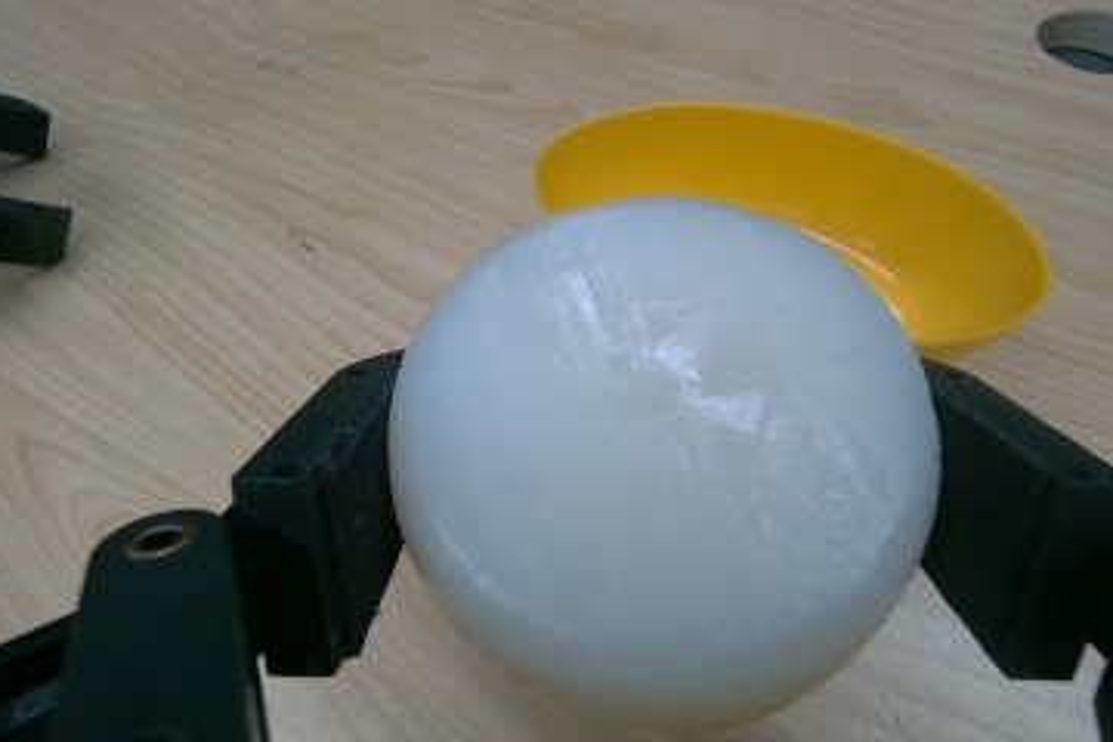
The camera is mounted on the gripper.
What's the actual width across the white ball at (666,468) in mm? -> Close to 61 mm.
What's farther from the viewpoint: the yellow bowl at (925,233) or the white ball at (666,468)? -> I'd go with the yellow bowl.
The yellow bowl at (925,233) to the white ball at (666,468), how far in mm? -> They're about 147 mm apart.
